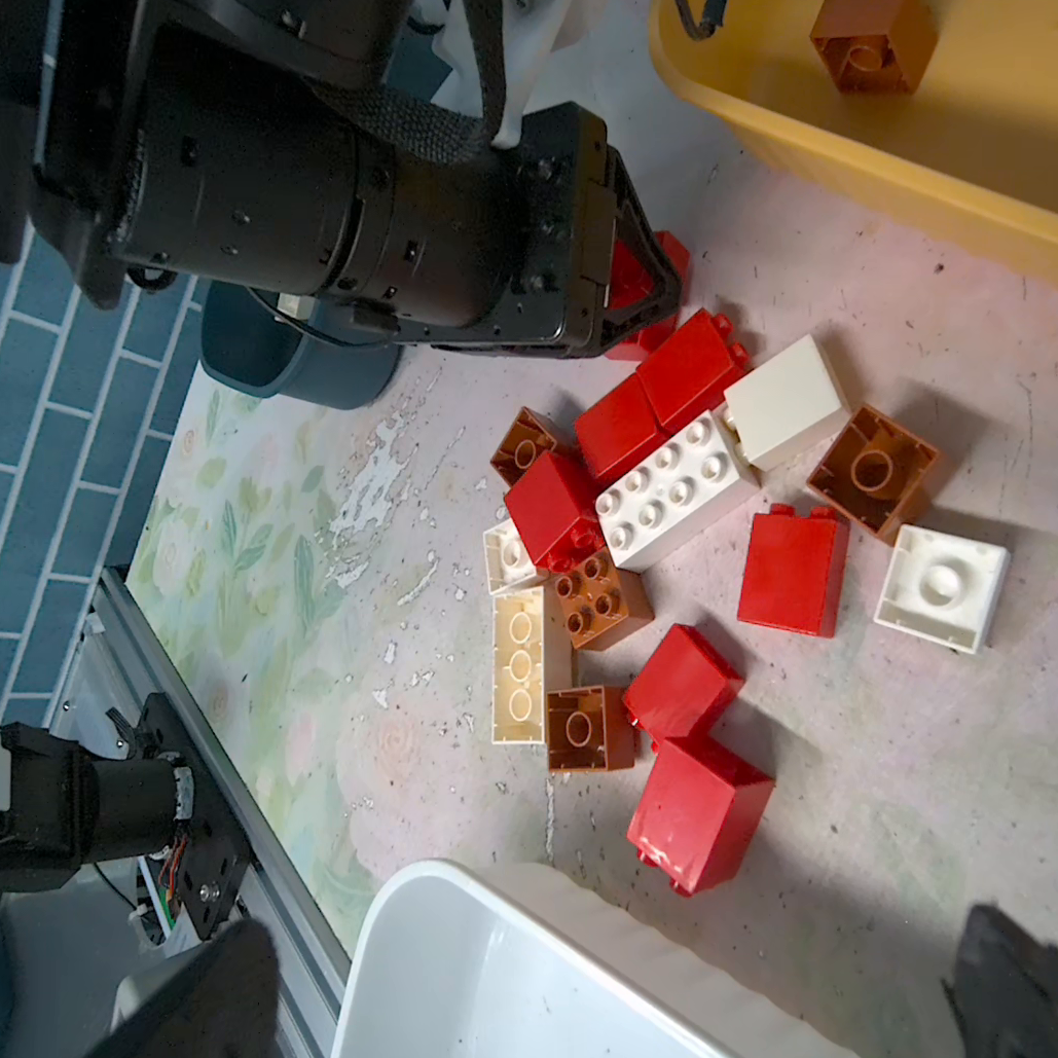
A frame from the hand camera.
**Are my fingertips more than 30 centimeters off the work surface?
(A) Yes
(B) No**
B

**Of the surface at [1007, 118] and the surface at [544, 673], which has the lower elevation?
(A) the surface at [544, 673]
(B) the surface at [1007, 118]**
B

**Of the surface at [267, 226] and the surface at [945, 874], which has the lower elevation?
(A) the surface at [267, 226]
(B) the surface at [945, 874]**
B

